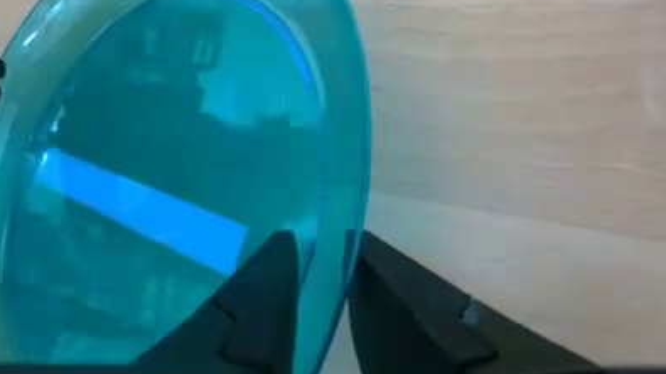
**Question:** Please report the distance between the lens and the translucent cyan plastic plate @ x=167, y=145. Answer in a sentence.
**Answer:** It's about 15.5 centimeters away.

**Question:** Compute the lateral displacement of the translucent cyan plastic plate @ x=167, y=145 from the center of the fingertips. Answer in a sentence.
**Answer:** My estimate is 3.8 centimeters left.

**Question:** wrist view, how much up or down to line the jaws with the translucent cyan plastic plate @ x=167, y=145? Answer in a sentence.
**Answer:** It's 0.5 centimeters up.

